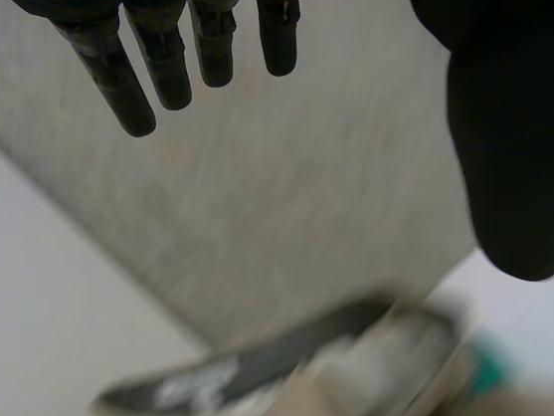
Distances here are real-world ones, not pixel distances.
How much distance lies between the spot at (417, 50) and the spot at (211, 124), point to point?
305 mm
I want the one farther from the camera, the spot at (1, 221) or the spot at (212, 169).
The spot at (212, 169)
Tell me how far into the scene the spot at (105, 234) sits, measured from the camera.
571 mm
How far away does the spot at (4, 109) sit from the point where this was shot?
553 mm
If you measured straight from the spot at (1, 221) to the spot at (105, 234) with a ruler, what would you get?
133 mm
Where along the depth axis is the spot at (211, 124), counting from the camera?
554 mm
